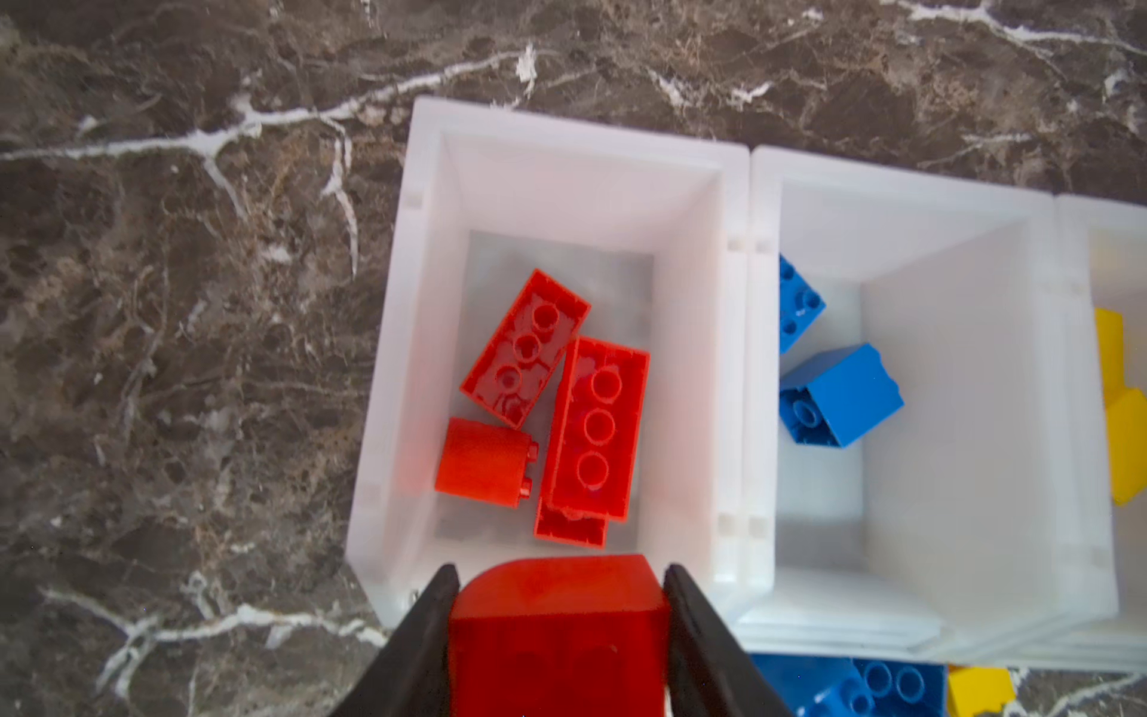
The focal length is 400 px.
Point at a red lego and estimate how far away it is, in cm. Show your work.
Location: (511, 371)
Edges: (488, 410), (564, 287)
Size in the image = √((564 − 488)² + (410 − 287)²) = 145 px
Physical size ≈ 6.4 cm
Distance = focal length × physical size ÷ size in the image = 400 × 6.4 ÷ 145 = 17.7 cm
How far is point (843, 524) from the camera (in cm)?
20.9
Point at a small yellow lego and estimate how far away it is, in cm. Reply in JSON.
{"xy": [981, 691], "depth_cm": 19.2}
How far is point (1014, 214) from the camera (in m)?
0.152
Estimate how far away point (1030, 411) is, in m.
0.145
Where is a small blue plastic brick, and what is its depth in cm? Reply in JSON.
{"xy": [838, 392], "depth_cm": 18.3}
